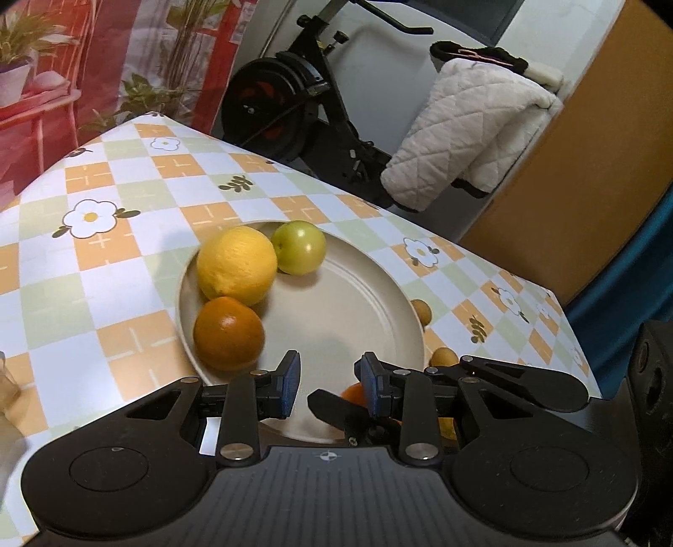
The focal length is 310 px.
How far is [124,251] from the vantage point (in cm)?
21.4

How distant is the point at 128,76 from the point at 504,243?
0.999 meters

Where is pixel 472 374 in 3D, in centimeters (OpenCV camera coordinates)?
(8.6, 5.3, 16.9)

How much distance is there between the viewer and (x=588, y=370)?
16.85 inches

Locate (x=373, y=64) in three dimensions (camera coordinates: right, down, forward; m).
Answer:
(0.185, -0.914, 1.063)

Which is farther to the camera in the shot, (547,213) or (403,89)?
(403,89)

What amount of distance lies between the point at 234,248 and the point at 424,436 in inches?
6.38

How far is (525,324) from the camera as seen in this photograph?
419 mm

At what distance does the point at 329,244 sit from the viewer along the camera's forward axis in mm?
296

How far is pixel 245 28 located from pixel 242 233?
35.89 inches

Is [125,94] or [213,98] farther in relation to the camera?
[213,98]

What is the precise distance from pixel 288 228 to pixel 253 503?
8.68 inches

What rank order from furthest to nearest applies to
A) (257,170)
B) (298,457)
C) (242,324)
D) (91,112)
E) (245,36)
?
(245,36), (91,112), (257,170), (242,324), (298,457)

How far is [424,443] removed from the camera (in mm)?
62

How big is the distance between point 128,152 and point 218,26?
65.2 cm

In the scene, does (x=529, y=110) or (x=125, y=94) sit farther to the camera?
(x=529, y=110)

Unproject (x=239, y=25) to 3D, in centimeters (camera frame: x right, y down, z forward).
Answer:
(-26.3, -77.0, 66.8)

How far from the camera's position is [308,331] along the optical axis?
0.240 meters

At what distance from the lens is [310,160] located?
3.766 feet

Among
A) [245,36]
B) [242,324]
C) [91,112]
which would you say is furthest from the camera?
[245,36]

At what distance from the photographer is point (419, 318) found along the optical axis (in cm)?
29.0

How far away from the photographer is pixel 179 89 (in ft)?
2.286

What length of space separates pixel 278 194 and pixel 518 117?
2.288 ft
